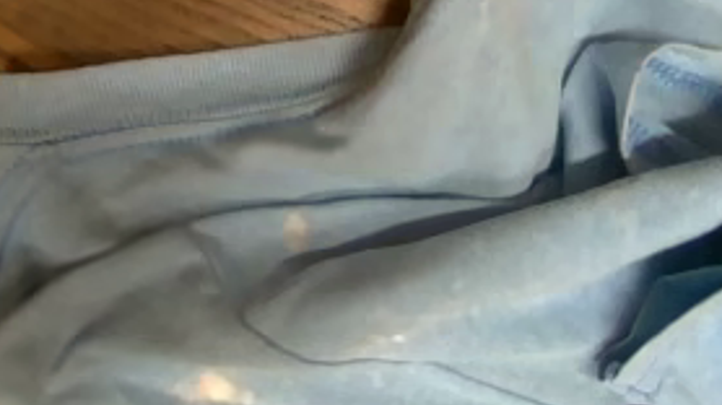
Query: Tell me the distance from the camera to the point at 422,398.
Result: The depth of the point at 422,398 is 9.7 inches.
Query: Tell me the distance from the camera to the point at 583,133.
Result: The depth of the point at 583,133 is 9.4 inches.
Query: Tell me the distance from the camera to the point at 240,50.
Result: The depth of the point at 240,50 is 8.5 inches.
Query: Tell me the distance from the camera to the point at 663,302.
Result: The depth of the point at 663,302 is 9.7 inches.
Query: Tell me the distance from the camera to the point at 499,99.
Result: The depth of the point at 499,99 is 9.1 inches.
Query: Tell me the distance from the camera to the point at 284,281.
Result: The depth of the point at 284,281 is 8.8 inches.
